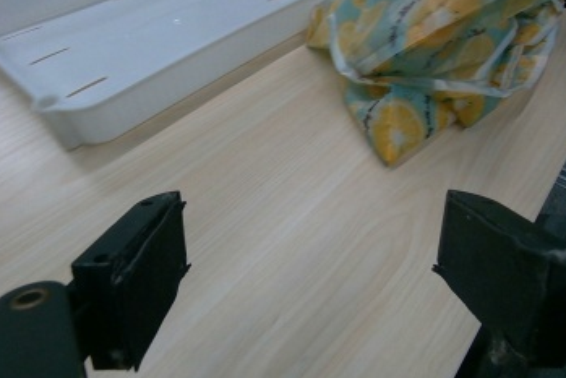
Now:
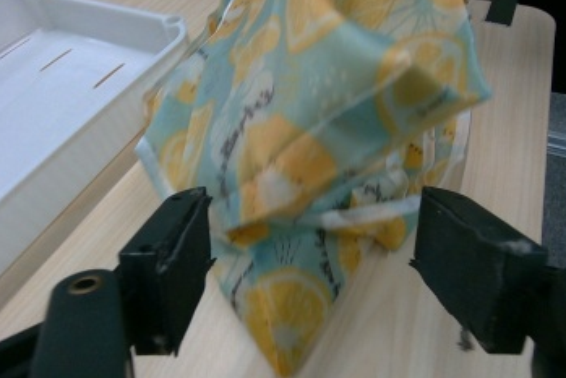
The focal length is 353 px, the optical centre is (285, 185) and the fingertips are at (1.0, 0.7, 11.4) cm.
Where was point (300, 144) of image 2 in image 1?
out of view
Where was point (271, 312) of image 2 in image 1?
[393, 120]
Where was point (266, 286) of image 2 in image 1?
[395, 105]
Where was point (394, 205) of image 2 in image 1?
[480, 88]
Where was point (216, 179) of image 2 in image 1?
[390, 29]
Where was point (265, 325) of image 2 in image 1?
[387, 127]
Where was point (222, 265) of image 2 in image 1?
[357, 104]
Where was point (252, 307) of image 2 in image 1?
[382, 116]
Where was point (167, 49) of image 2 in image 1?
out of view
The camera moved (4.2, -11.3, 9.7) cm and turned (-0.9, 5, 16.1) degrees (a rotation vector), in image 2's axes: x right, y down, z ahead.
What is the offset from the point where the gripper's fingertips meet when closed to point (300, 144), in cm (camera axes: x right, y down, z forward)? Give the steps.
Match in image 1: out of view, so can't triangulate
Depth ≈ 10.2 cm
Right of the camera = (x − centre x) × depth ÷ focal length = (300 − 285) × 10.2 ÷ 353 = 0.4 cm
Down from the camera = (y − centre y) × depth ÷ focal length = (144 − 185) × 10.2 ÷ 353 = -1.2 cm
From the fingertips = (right, down, depth) − fingertips = (0.4, -1.2, 10.2) − (1.0, 0.7, 11.4) = (-0.6, -1.9, -1.2) cm
Between the fingers? no
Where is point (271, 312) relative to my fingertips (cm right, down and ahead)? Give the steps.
Match in image 1: (393, 120)
Lens distortion: small
Corrected for the turn = (393, 120) rotated by (0.9, -5, -16.1) degrees = (338, 93)
Parallax in y = 93 − 312 = -219 px
Pixels from centre = 93 − 185 = -92 px
Depth = (focal length × move down − pixels from centre × move ahead) ÷ parallax = (353 × (-11.3) − (-92) × 9.7) ÷ (-219) = (-3988.9 − (-892.4)) ÷ (-219) = -3096.5 ÷ (-219) = 14.1 cm
Right of the camera = (x − centre x) × depth ÷ focal length = (271 − 285) × 14.1 ÷ 353 = -0.6 cm
Down from the camera = (y − centre y) × depth ÷ focal length = (312 − 185) × 14.1 ÷ 353 = 5.1 cm
From the fingertips = (right, down, depth) − fingertips = (-0.6, 5.1, 14.1) − (1.0, 0.7, 11.4) = (-1.6, 4.4, 2.7) cm
Between the fingers? no
